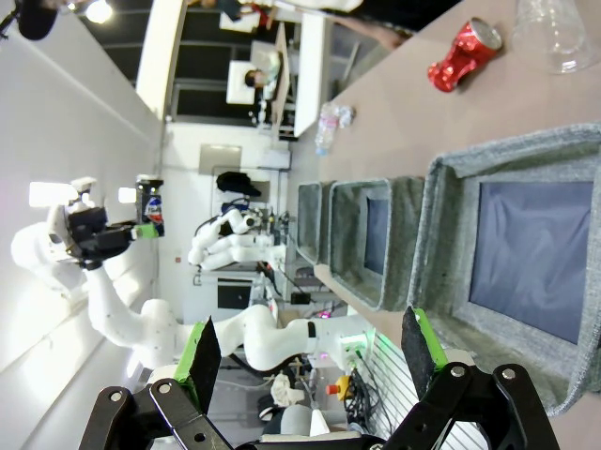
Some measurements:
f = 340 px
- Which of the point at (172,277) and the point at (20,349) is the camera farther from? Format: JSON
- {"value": "point at (172,277)"}
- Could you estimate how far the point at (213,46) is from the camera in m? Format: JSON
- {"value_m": 5.75}
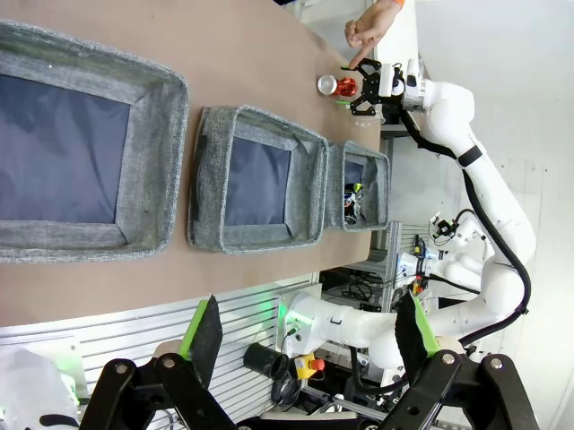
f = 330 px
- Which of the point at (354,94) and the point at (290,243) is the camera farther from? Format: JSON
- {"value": "point at (354,94)"}
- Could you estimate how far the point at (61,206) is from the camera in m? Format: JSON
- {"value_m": 0.32}
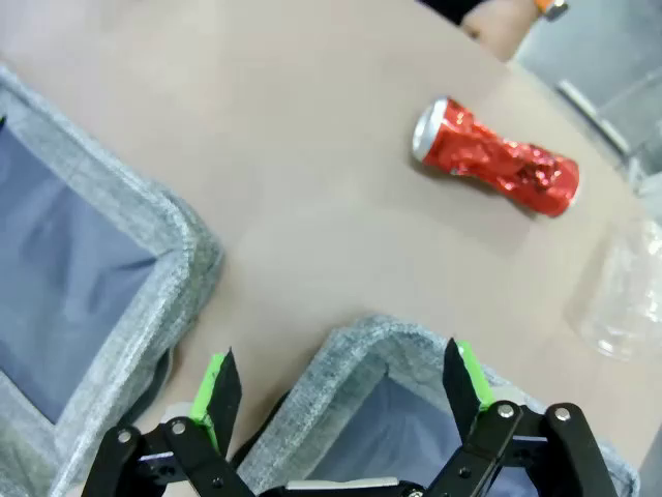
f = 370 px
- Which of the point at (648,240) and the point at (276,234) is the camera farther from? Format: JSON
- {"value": "point at (648,240)"}
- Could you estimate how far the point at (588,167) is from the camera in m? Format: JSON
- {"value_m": 0.30}
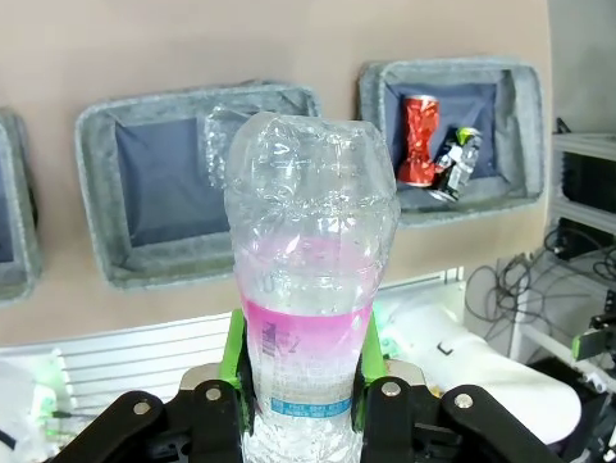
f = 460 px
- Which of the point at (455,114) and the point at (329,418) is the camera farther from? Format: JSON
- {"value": "point at (455,114)"}
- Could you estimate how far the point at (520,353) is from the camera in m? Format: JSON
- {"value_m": 2.23}
